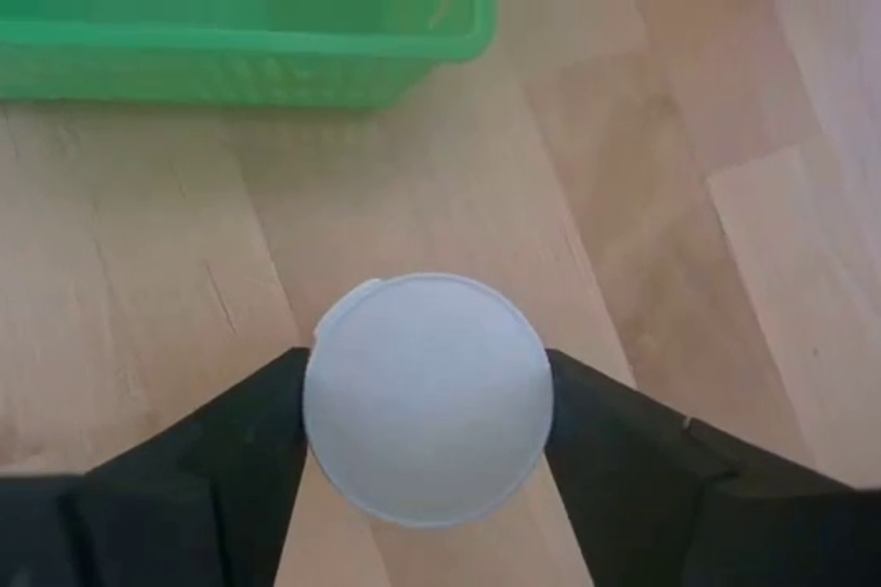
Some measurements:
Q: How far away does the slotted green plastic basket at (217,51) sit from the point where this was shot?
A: The slotted green plastic basket at (217,51) sits about 10.6 cm away.
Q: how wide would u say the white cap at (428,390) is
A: 4.3 cm or so.
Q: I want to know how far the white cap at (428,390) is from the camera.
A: That's 9.1 cm.
